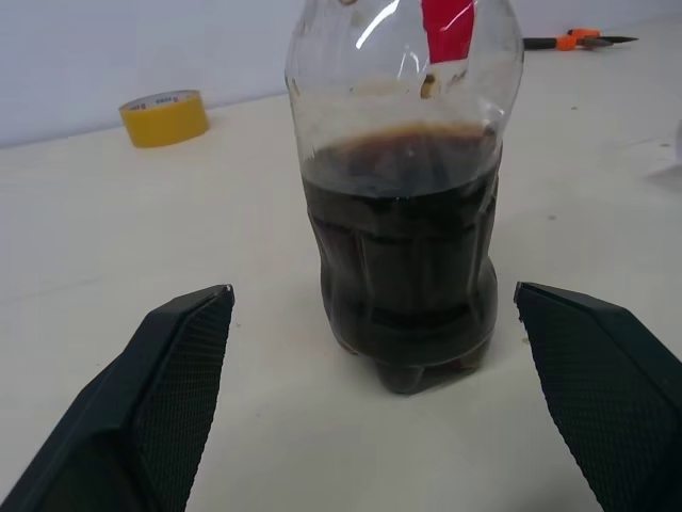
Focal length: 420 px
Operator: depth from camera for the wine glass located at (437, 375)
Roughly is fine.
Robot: The camera can't see the wine glass from here.
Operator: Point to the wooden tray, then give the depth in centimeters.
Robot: This photo doesn't show any wooden tray.
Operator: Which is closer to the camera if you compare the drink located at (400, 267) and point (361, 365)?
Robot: The drink located at (400, 267).
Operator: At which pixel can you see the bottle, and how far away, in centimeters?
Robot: (404, 191), 11 cm
